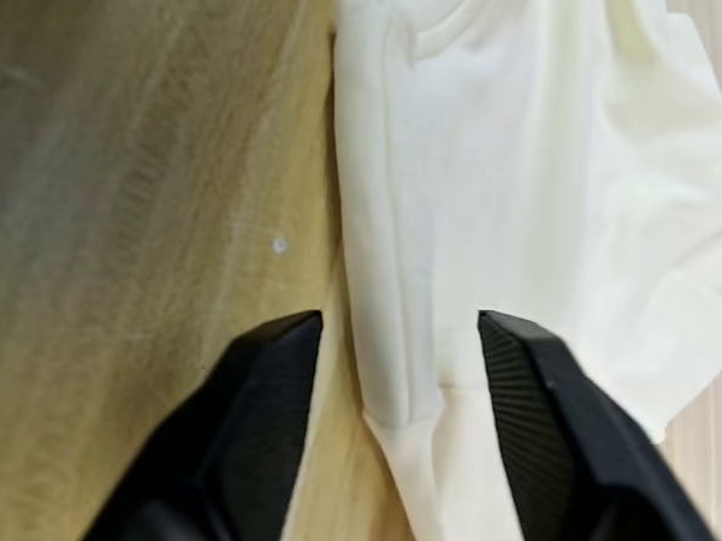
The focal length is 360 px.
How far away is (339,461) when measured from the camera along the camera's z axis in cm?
12.3

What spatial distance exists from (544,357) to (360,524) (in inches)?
4.03

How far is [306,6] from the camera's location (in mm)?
120

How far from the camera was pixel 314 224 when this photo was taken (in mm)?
121

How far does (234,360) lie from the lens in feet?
0.219

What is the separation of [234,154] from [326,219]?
0.034 meters

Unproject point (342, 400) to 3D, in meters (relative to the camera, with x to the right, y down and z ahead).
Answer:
(-0.006, 0.045, 0.124)

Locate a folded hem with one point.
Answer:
[395, 345]

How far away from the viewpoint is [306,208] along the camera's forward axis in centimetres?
11.9

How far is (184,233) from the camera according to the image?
9.6 centimetres

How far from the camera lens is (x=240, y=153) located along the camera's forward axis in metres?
0.106

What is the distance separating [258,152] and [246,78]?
0.020 meters

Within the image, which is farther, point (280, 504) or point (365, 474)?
point (365, 474)

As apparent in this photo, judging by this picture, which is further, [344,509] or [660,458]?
[344,509]

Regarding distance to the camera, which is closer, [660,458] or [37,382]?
[660,458]

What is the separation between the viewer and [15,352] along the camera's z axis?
0.082 m

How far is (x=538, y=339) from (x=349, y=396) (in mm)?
73

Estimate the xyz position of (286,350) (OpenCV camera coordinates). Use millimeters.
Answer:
(-16, 17, 76)
